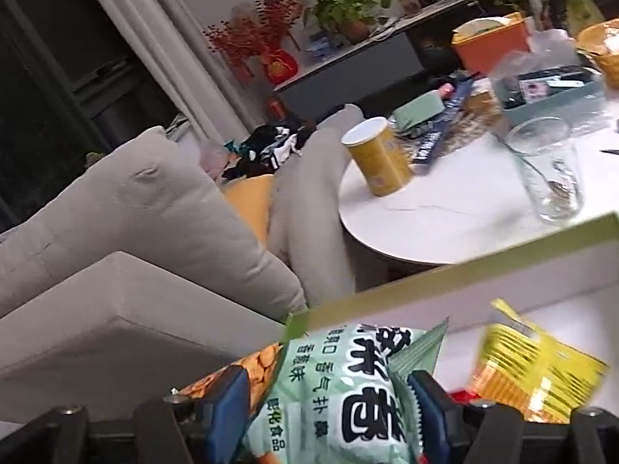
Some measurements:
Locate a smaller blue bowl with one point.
No smaller blue bowl visible.
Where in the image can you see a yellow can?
(x=379, y=156)
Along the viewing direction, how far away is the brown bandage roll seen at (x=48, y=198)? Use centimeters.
Brown bandage roll not found.
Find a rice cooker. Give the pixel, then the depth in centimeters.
Not in view.
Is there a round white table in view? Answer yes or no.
Yes.
